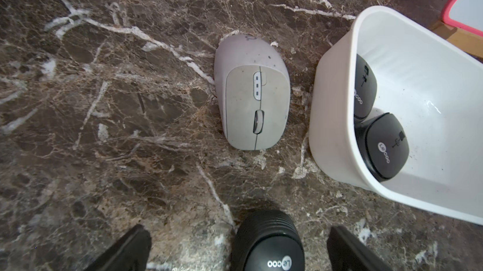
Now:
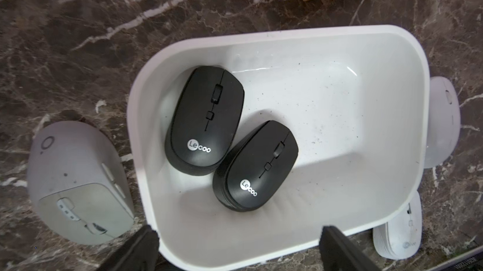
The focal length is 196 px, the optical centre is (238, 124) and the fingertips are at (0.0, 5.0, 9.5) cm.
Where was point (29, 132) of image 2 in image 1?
[220, 34]
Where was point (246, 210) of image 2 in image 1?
[379, 176]
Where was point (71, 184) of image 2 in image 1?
[272, 65]
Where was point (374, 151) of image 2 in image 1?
[460, 188]
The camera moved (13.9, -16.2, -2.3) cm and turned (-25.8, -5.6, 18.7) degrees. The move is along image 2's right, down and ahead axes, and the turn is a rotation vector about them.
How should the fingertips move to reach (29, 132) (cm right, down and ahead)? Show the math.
Match in image 1: (220, 34)
Lens distortion: small
Corrected for the turn = (220, 34) rotated by (25.8, 5.6, -18.7) degrees = (179, -95)
Disparity in y = -95 − 132 = -227 px
Pixels from centre = -95 − 124 = -219 px
Depth = (focal length × move down − pixels from centre × move ahead) / disparity = (196 × (-16.2) − (-219) × (-2.3)) / (-227) = (-3175.2 − 503.7) / (-227) = -3678.9 / (-227) = 16.2 cm
Right of the camera = (x − centre x) × depth / focal length = (29 − 238) × 16.2 / 196 = -17.3 cm
Down from the camera = (y − centre y) × depth / focal length = (132 − 124) × 16.2 / 196 = 0.7 cm
Offset = (right, down, depth) − fingertips = (-17.3, 0.7, 16.2) − (0.0, 5.0, 9.5) = (-17.3, -4.3, 6.7) cm
If I closed now, would that point be between the fingertips? no
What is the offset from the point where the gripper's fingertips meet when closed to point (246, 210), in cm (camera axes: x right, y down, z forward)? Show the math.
Match in image 1: (379, 176)
Lens distortion: small
Corrected for the turn = (379, 176) rotated by (25.8, 5.6, -18.7) degrees = (412, 30)
Disparity in y = 30 − 210 = -180 px
Pixels from centre = 30 − 124 = -94 px
Depth = (focal length × move down − pixels from centre × move ahead) / disparity = (196 × (-16.2) − (-94) × (-2.3)) / (-180) = (-3175.2 − 216.2) / (-180) = -3391.4 / (-180) = 18.8 cm
Right of the camera ≈ 0.7 cm
Down from the camera ≈ 7.8 cm
Offset = (right, down, depth) − fingertips = (0.7, 7.8, 18.8) − (0.0, 5.0, 9.5) = (0.7, 2.8, 9.3) cm
If I closed now, would that point be between the fingertips? no
